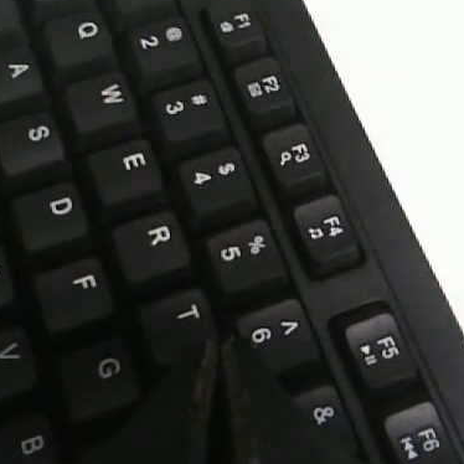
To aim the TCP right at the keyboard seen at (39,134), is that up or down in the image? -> Up, in the image.
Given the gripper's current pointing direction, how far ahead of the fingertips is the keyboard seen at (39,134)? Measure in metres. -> The keyboard seen at (39,134): 0.042 meters.
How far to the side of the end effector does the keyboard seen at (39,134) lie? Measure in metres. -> 0.041 meters left.
